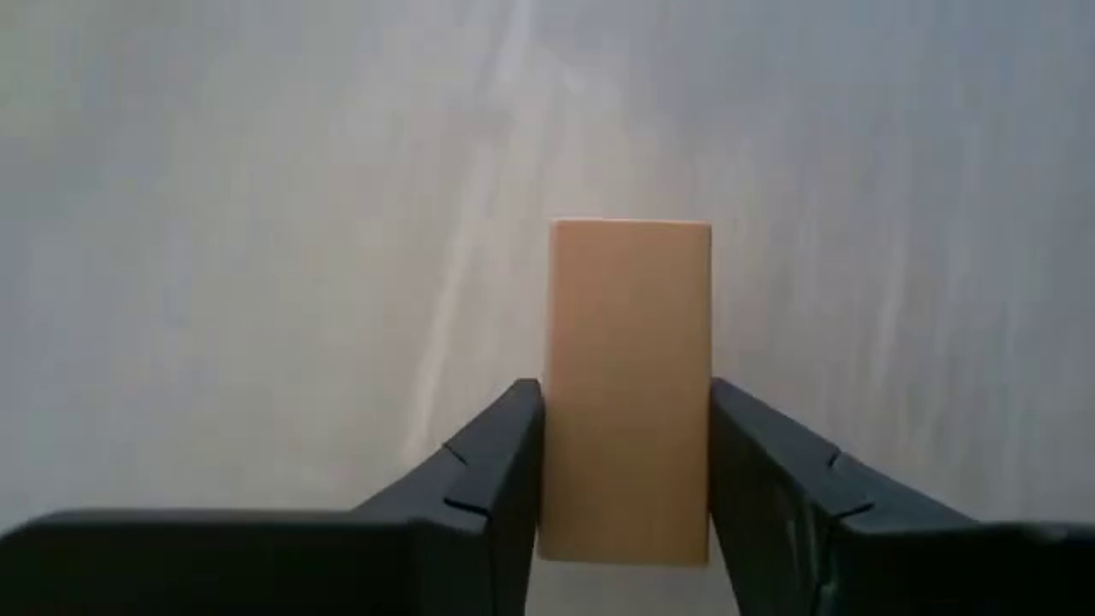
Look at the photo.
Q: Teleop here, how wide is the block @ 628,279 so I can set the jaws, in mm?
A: Maybe 28 millimetres.
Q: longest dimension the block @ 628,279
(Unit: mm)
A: I make the block @ 628,279 about 60 millimetres.
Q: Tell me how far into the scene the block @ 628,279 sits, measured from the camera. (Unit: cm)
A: 10.1 centimetres, roughly.
